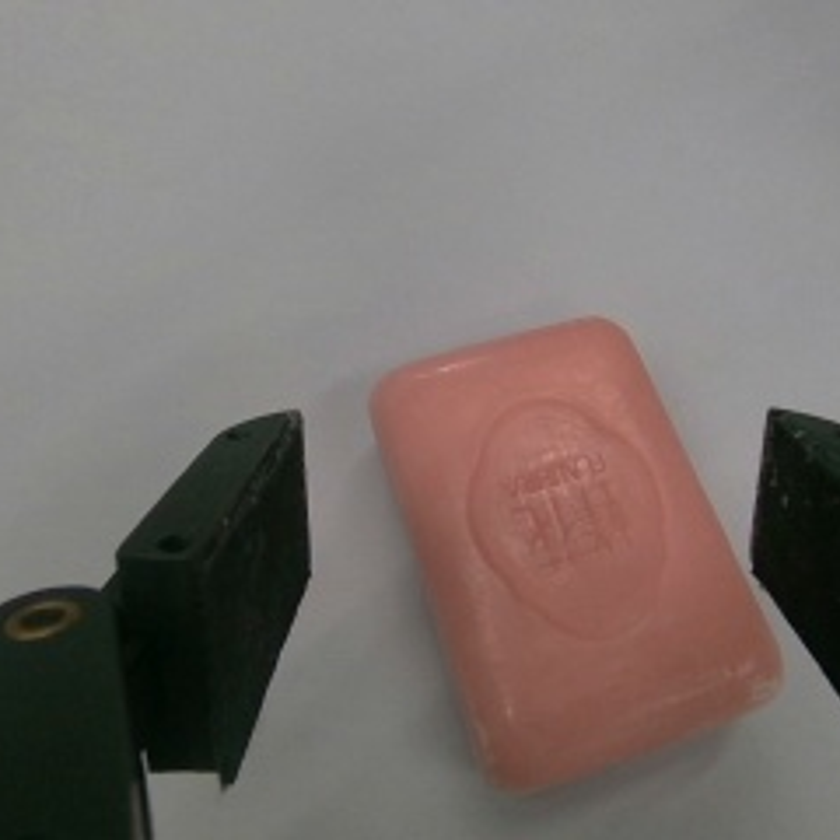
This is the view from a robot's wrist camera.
How long is the pink soap bar at (607,642) physically? Use a full sentence.
Answer: Physically, the pink soap bar at (607,642) is about 0.076 m in length.
Not the length, the width: how wide is the pink soap bar at (607,642)? Use a full sentence.
Answer: A grasp on the pink soap bar at (607,642) requires a jaw opening of about 0.050 m.
